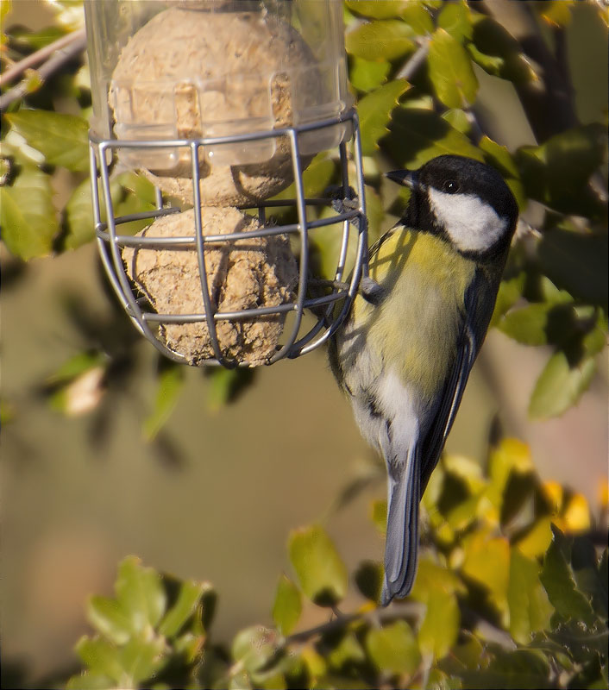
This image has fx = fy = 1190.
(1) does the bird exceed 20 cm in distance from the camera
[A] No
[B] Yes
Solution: B
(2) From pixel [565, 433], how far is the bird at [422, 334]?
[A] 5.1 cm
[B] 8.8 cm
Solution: B
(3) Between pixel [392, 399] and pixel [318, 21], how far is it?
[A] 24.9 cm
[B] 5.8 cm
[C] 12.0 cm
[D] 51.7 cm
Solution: C
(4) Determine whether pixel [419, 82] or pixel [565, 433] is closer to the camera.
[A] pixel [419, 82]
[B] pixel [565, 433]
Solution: A
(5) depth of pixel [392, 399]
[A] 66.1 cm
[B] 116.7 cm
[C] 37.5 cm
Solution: C
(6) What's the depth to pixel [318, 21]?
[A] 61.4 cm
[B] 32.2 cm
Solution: B
